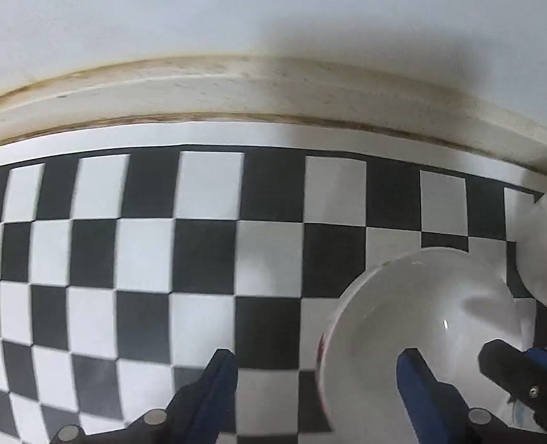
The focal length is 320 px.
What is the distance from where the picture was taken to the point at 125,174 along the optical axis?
223 millimetres

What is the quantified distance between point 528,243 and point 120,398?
0.354 m

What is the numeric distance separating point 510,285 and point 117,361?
335 millimetres

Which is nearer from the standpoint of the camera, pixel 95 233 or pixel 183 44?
pixel 183 44

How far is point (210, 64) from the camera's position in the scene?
0.178 m

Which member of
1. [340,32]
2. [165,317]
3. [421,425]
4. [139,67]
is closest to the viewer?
[421,425]

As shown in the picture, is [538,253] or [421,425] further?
[538,253]

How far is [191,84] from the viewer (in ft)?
0.627

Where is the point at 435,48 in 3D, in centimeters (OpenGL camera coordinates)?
(8.3, 10.0, -14.0)

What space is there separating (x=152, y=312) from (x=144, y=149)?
0.120 m

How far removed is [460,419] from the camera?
0.186 feet

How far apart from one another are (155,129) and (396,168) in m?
0.189

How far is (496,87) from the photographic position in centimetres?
15.7

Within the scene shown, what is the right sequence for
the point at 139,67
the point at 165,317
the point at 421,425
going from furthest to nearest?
the point at 165,317 → the point at 139,67 → the point at 421,425

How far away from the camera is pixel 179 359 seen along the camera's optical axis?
204mm

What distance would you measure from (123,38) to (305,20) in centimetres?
10.2

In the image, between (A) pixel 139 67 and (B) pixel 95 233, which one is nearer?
(A) pixel 139 67

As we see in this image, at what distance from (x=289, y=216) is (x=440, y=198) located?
4.88 inches

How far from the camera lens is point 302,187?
0.228 metres

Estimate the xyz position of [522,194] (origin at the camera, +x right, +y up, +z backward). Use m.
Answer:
(0.236, 0.037, -0.237)

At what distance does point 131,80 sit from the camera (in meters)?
0.182

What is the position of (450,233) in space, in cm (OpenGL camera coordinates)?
(14.1, -0.6, -22.8)

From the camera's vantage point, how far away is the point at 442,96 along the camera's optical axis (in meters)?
0.180
